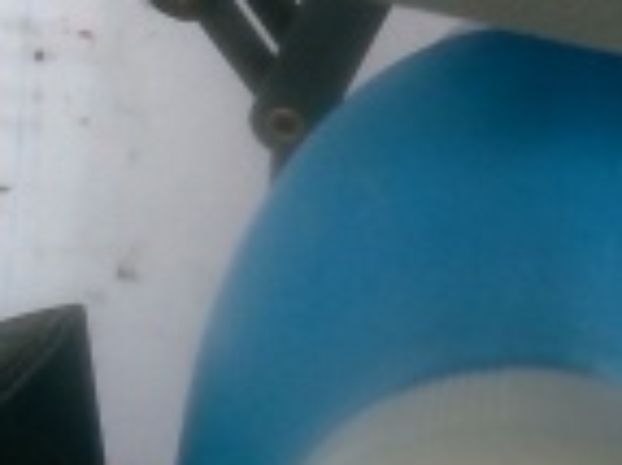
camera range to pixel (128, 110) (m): 0.32
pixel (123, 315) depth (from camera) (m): 0.34
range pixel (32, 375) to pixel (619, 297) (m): 0.05
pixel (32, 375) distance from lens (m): 0.09
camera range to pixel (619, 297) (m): 0.07
